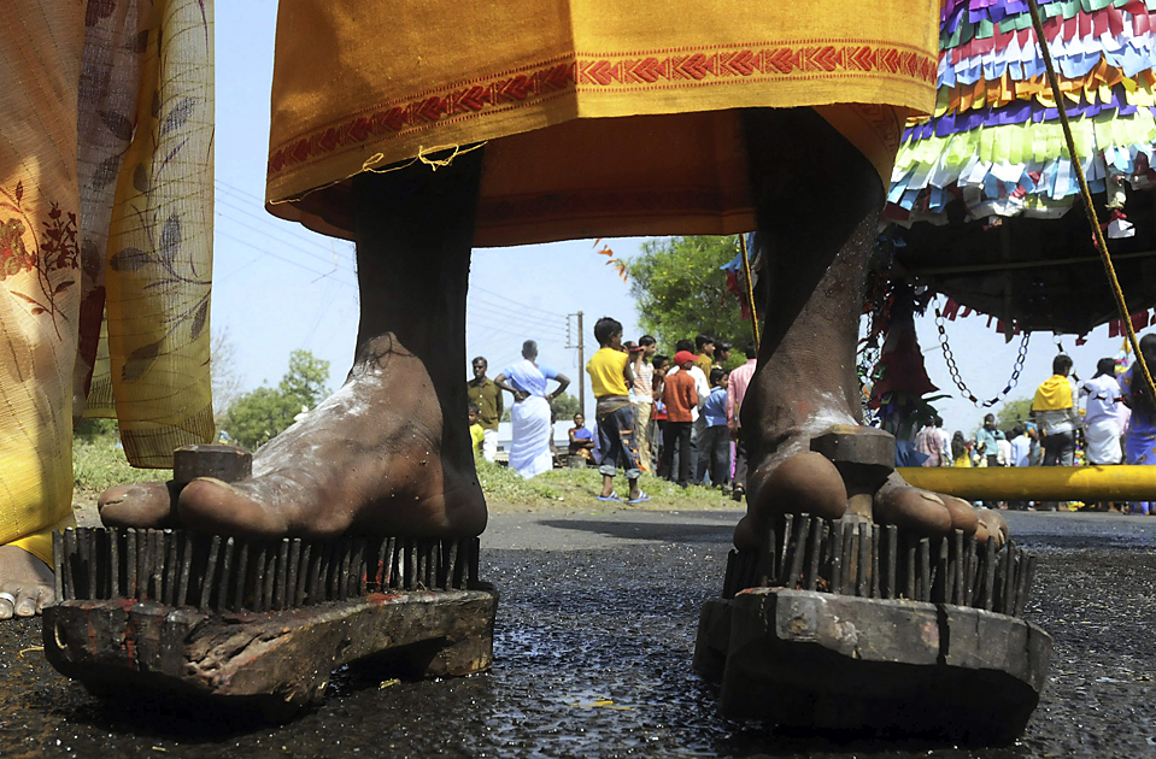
length of the wooden plank base at 268,646:
270 mm
the wooden plank base at 268,646 depth estimate:
971 mm
